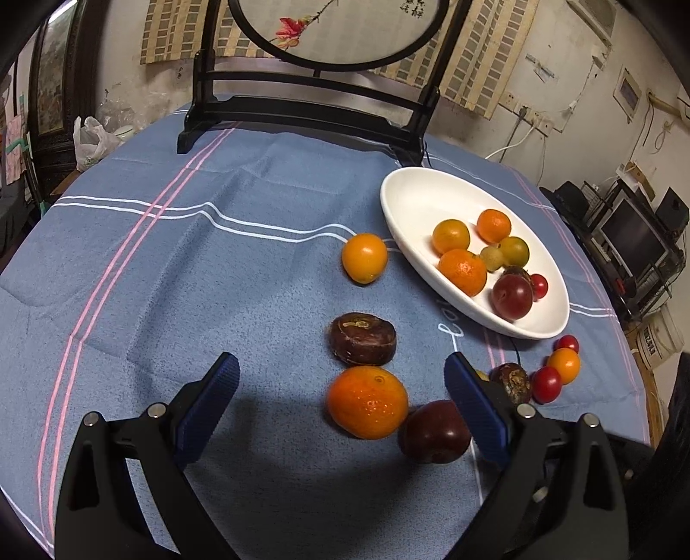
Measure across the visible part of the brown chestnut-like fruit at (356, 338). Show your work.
True size ≈ 4.0 cm
Edges: (328, 338), (396, 339)
Size in the image = √((396 − 328)² + (339 − 338)²) = 68 px
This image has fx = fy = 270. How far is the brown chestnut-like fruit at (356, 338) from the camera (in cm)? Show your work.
Distance = focal length × true size / size in the image = 270 × 4.0 / 68 = 15.9 cm
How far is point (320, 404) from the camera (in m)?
0.14
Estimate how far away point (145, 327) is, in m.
0.13
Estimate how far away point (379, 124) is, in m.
0.35
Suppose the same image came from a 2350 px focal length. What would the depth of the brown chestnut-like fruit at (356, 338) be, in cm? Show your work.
Distance = focal length × true size / size in the image = 2350 × 4.0 / 68 = 138.2 cm
